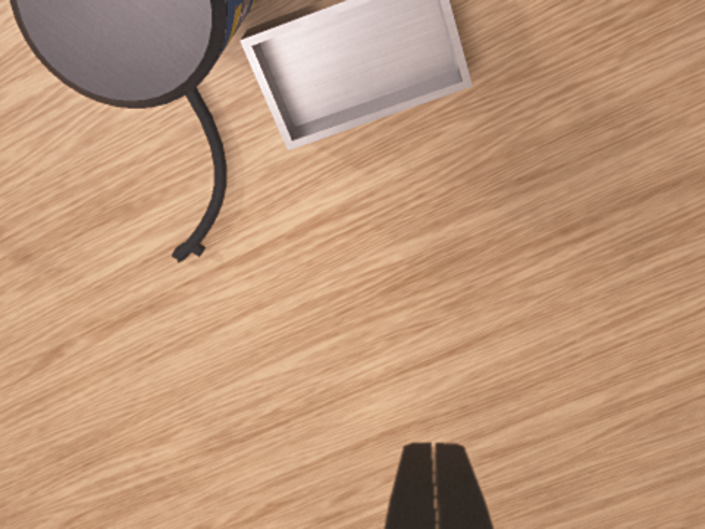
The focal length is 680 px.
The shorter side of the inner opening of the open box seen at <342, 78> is 48 millimeters.
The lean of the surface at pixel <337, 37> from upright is 90°.
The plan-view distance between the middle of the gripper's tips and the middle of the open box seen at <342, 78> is 18 millimeters.
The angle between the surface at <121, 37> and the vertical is 90°.
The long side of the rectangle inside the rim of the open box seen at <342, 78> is 86 millimeters.
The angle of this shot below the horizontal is 60°.
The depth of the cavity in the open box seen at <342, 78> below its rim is 21 millimeters.
